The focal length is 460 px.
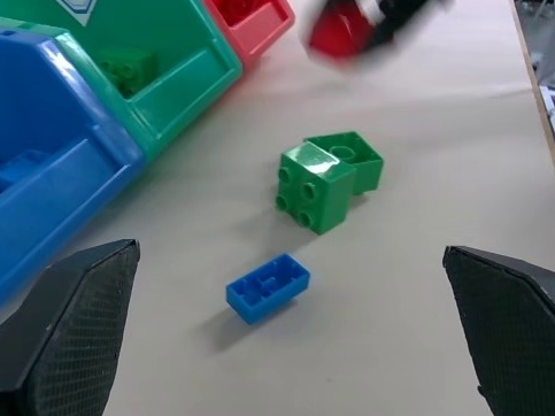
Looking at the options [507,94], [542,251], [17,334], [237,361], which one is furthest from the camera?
[507,94]

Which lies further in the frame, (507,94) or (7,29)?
(507,94)

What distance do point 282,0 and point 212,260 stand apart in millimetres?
250

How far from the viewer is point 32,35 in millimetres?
183

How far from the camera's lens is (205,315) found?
0.178 metres

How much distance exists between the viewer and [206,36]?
0.932 feet

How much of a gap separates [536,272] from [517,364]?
0.052ft

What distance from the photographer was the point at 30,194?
0.523ft

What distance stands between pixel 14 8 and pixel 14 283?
9.16 inches

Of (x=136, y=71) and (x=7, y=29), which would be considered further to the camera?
(x=136, y=71)

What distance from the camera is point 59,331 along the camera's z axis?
0.061 m

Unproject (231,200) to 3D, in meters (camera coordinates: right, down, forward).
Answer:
(-0.024, -0.004, 0.238)

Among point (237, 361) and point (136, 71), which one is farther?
point (136, 71)

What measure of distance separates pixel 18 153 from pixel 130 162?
67 millimetres

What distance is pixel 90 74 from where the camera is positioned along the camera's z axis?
19.4cm

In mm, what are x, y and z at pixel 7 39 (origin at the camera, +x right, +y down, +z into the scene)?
(-109, -68, 181)

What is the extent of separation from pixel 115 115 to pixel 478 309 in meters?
0.165

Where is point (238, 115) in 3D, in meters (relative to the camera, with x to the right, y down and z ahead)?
(-0.027, -0.062, 0.308)

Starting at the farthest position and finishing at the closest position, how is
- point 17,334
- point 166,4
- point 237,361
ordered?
point 166,4 → point 237,361 → point 17,334

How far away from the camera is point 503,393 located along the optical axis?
0.256 ft

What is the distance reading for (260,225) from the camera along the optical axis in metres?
0.224

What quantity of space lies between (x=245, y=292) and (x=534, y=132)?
0.247m

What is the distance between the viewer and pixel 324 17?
30.6 centimetres
